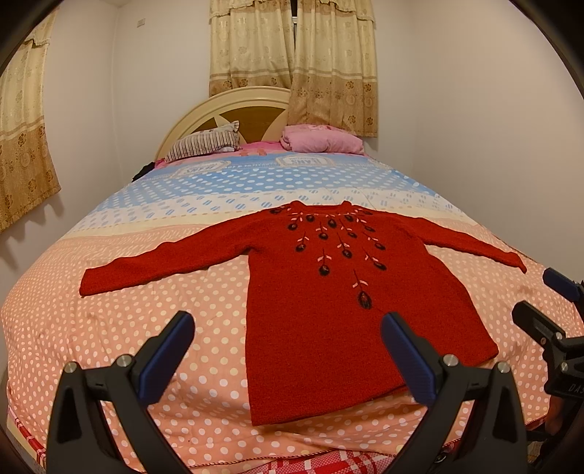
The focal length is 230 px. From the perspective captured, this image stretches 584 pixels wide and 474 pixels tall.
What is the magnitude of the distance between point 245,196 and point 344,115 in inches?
60.16

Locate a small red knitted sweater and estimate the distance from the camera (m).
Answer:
[329, 310], 0.287 m

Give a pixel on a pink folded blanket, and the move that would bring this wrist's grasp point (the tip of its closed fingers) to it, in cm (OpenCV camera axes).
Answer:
(321, 140), offset (24.3, -75.7, 122.5)

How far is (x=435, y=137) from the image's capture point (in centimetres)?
150.1

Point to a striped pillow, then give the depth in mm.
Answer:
(204, 144), 1487 mm

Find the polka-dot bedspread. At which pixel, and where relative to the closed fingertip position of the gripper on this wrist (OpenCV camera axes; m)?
(146,321), offset (-0.206, 0.073, 0.142)

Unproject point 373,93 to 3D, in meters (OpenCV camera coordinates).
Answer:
(0.801, -1.403, 1.544)

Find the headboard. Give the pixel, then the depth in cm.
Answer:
(226,106), 157.5 cm

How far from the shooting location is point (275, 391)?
200 mm

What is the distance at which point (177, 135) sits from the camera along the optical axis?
5.456ft

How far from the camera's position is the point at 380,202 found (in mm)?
628

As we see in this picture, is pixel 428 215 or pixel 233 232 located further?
pixel 428 215

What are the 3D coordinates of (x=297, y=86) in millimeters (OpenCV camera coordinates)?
(98, -1343, 1494)

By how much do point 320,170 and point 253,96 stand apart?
3.897 ft

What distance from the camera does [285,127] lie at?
5.483 feet

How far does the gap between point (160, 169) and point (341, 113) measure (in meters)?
1.512

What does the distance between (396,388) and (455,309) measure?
0.169m

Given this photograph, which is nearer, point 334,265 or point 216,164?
point 334,265

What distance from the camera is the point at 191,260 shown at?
391mm

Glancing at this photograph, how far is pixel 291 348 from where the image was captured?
0.244 metres

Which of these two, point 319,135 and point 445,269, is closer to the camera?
point 445,269

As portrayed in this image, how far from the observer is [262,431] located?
0.559ft
